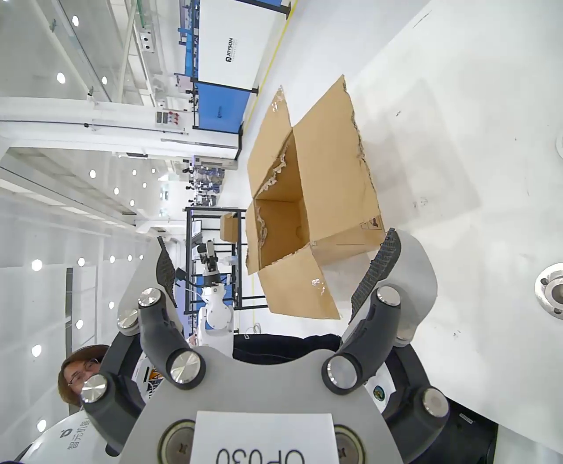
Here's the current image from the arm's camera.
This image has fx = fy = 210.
**Question:** Find the distance between the open cardboard box at <327, 176> and the spot at <229, 25>. (in cm) Leave out the unit.
**Answer:** 344

**Question:** Find the distance between the spot at <246, 12> and the spot at <342, 129>. (in cm) Leave out the unit.
**Answer:** 330

**Question:** Find the distance between the spot at <280, 29> and the spot at <301, 153>. (in cm) Leave out the unit.
**Answer:** 354

**Question:** Find the distance between the spot at <118, 139> and the spot at <236, 158>. (in cm) Leave out the unit.
**Answer:** 252

